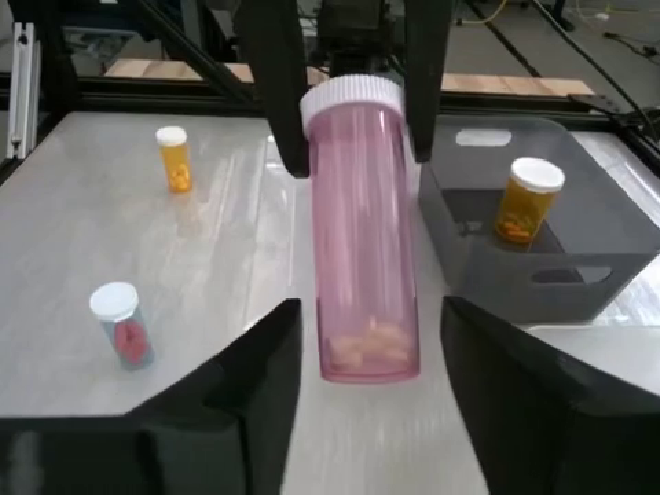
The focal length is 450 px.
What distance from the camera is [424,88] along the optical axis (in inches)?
3.83

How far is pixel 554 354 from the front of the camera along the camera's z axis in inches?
2.91

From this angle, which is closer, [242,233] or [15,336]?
[15,336]

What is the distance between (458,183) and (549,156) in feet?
0.29

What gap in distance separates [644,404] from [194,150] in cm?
51.3

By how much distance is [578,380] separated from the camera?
6.5cm

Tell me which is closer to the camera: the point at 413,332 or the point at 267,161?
the point at 413,332

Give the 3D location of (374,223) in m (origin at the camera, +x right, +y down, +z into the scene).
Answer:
(0.009, -0.005, 0.092)

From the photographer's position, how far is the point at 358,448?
0.27 m

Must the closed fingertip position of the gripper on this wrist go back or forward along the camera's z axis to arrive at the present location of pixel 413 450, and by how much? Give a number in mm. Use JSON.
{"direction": "forward", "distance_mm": 160}

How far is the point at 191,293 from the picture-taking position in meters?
0.35

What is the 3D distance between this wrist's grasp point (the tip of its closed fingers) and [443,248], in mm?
275

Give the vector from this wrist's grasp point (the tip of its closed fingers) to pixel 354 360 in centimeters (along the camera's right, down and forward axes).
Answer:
(-0.8, 0.5, -1.9)

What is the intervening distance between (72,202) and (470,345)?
1.461ft

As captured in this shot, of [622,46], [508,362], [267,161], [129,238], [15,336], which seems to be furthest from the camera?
[622,46]

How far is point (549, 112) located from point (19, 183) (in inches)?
24.90

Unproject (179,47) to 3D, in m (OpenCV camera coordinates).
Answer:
(-0.174, -0.231, 0.519)

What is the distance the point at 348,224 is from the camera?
9.3 cm

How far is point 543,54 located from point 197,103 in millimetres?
3022

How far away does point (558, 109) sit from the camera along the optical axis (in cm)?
61.1

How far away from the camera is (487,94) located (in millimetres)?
615

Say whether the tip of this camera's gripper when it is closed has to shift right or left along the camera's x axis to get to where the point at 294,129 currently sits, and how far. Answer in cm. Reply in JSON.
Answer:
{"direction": "left", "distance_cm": 2.1}

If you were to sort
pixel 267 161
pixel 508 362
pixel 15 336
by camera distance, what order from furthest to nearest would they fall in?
pixel 267 161, pixel 15 336, pixel 508 362

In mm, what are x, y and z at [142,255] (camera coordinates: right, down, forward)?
(-159, 6, 383)

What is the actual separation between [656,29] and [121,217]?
14.501 ft

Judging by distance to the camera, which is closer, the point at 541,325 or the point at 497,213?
the point at 541,325

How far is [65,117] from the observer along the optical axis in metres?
0.56
